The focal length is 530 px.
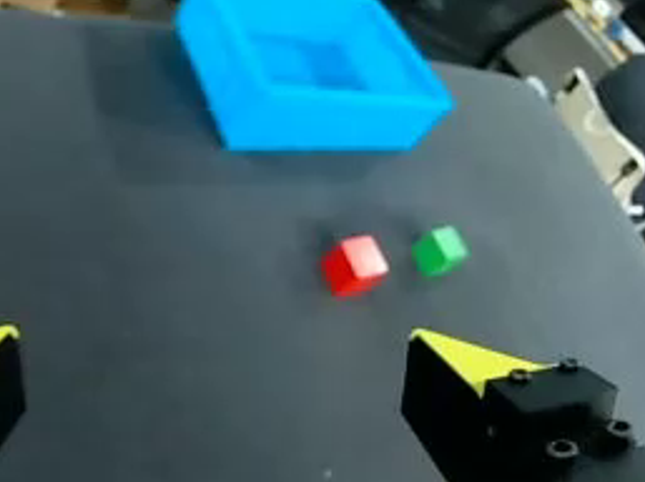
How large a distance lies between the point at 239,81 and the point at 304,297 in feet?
0.533

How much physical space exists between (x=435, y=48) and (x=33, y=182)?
4.589 ft

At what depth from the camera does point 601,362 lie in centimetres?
53.8

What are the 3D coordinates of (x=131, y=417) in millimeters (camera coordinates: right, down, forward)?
(-95, 97, 257)

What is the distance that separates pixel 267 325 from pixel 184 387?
0.073m

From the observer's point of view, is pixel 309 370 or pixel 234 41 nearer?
pixel 309 370

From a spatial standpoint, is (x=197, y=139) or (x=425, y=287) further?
(x=425, y=287)

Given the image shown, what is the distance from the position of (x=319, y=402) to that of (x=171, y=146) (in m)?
0.208

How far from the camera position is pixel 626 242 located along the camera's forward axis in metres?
0.765

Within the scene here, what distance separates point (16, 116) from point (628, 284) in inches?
30.59

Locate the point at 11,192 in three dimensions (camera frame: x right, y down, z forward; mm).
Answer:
(-186, -24, 278)

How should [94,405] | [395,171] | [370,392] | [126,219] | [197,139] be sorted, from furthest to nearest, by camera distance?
[395,171] → [197,139] → [370,392] → [126,219] → [94,405]

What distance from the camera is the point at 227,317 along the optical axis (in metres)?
0.323

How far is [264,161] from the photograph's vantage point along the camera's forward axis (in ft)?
1.364

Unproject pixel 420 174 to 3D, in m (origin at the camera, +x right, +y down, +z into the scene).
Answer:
(0.100, -0.064, 0.528)

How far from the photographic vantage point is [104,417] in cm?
24.8

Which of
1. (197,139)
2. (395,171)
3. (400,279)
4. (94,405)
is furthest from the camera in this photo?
(395,171)

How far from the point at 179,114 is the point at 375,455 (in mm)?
289

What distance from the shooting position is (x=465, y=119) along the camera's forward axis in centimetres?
66.9

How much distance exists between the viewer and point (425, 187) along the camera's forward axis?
52.1 cm

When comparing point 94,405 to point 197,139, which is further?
point 197,139

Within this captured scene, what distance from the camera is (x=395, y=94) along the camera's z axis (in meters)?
0.531

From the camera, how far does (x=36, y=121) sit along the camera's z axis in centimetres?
31.3
